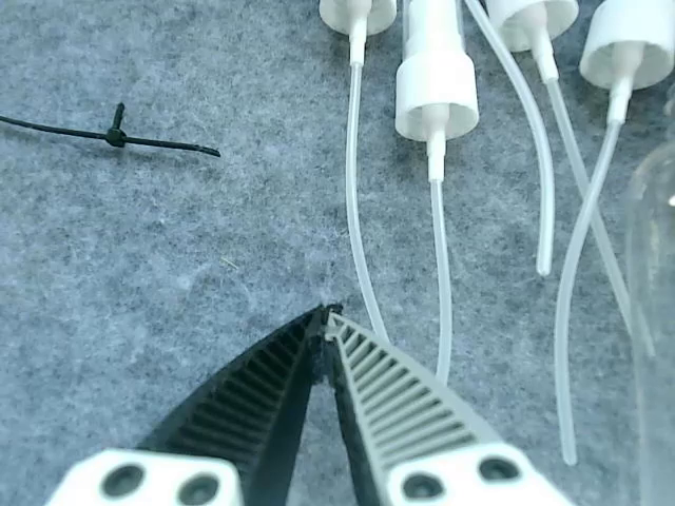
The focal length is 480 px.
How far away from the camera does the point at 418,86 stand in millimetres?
128

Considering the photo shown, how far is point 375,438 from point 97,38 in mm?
157

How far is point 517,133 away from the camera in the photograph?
0.470ft

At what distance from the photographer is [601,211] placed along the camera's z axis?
0.452 ft

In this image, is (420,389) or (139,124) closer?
(420,389)

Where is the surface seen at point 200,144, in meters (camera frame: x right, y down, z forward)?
(-0.043, -0.034, 0.152)

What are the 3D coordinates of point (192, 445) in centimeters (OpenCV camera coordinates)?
(-2.5, 3.3, 8.2)

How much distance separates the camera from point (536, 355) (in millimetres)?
133

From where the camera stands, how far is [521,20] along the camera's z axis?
0.439 ft

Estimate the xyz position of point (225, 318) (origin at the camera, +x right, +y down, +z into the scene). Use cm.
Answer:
(-3.3, 2.0, 14.3)

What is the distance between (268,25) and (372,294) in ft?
0.308

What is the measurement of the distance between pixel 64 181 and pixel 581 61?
163 millimetres

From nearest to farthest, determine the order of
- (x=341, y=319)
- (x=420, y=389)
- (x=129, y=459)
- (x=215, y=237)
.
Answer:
1. (x=129, y=459)
2. (x=420, y=389)
3. (x=341, y=319)
4. (x=215, y=237)

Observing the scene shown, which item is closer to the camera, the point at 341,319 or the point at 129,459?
the point at 129,459

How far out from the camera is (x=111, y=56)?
16.0 cm

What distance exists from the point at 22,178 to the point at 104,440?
8.8 centimetres

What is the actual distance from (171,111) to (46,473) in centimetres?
11.7

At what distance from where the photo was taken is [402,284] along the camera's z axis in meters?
0.139

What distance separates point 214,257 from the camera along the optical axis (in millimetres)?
146

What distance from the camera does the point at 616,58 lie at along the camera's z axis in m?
0.130

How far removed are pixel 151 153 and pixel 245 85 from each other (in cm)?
3.7

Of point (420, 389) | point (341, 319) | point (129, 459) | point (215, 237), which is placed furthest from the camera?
point (215, 237)

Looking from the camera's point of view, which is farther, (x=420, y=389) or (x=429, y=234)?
(x=429, y=234)
